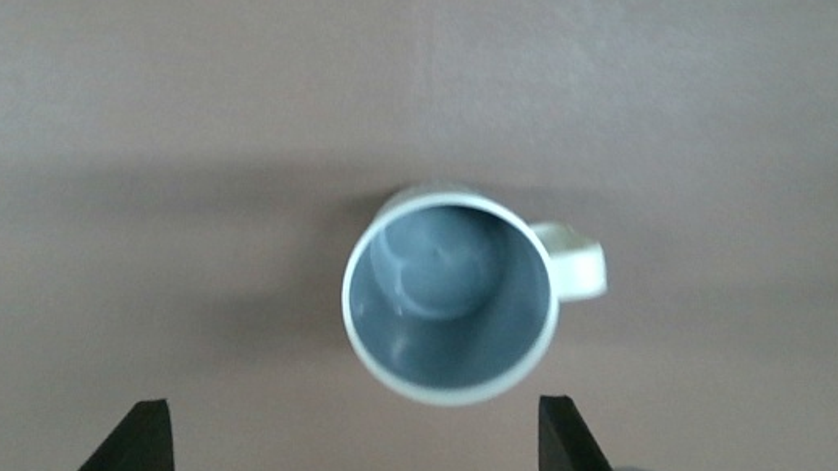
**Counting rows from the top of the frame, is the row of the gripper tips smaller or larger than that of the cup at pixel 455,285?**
The row number is larger for the gripper tips.

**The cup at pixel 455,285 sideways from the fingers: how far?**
About 4.3 cm right, I think.

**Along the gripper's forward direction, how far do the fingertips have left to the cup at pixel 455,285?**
It's 16.3 cm.

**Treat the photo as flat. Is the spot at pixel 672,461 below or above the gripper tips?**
In the photo, the spot at pixel 672,461 is below the gripper tips.

